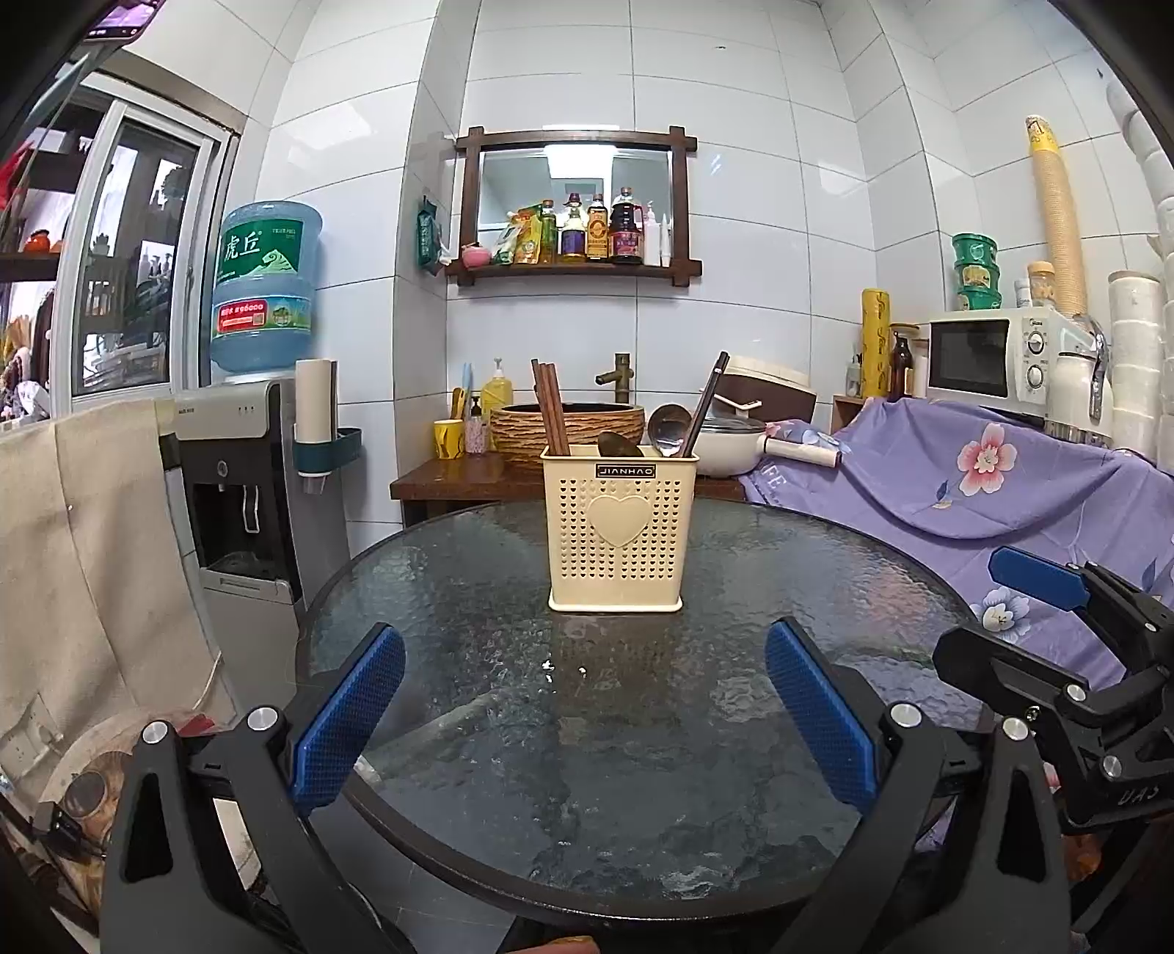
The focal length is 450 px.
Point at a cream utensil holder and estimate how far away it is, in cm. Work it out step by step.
Position in the image: (617, 514)
Edge pixels: (547, 528), (688, 528)
Apparent size = 688 − 547 = 141 px
True size ≈ 13.1 cm
Depth = focal length × true size / apparent size = 450 × 13.1 / 141 = 41.8 cm
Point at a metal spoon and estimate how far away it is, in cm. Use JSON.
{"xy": [670, 422], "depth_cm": 44.2}
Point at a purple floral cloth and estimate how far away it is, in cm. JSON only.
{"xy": [952, 485], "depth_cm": 73.7}
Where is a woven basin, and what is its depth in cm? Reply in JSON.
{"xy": [519, 435], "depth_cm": 99.0}
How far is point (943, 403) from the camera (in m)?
0.865
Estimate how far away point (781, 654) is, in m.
0.102
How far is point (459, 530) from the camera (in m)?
0.672
